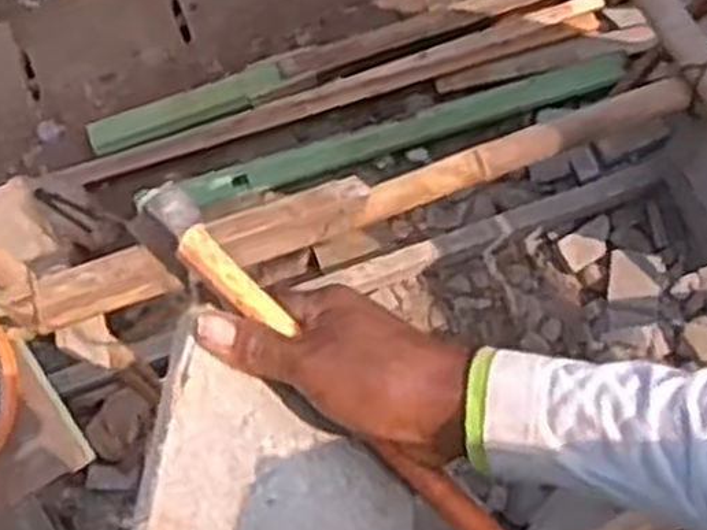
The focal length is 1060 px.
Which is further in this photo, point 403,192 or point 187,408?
point 403,192

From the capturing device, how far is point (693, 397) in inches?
17.40

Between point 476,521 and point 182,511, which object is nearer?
point 182,511

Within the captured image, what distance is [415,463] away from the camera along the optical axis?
52.0 cm

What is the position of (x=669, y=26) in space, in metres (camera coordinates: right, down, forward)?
(0.492, -0.371, 1.653)

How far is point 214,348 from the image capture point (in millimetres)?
508

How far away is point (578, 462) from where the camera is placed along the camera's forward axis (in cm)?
45.7

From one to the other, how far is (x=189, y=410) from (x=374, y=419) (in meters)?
0.084

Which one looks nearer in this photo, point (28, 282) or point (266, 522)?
point (266, 522)

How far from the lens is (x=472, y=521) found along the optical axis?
20.50 inches

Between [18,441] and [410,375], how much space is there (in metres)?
1.131

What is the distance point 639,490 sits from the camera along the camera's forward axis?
1.480 ft

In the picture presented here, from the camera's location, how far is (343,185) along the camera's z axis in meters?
1.603

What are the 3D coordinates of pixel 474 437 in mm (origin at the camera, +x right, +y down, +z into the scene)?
(54, 77, 470)

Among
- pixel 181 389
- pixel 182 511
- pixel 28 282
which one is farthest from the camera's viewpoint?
pixel 28 282

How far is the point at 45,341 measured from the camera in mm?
1685

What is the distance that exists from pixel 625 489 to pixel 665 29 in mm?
1342

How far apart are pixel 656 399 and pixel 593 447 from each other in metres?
0.034

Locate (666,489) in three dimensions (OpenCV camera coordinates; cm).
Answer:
(13.3, 9.5, 44.4)

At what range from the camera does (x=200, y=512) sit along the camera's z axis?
0.444 meters

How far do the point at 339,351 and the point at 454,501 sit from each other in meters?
0.101

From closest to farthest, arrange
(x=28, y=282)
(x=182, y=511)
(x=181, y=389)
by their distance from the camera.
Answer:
(x=182, y=511) < (x=181, y=389) < (x=28, y=282)

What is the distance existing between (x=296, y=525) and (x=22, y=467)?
3.595 feet
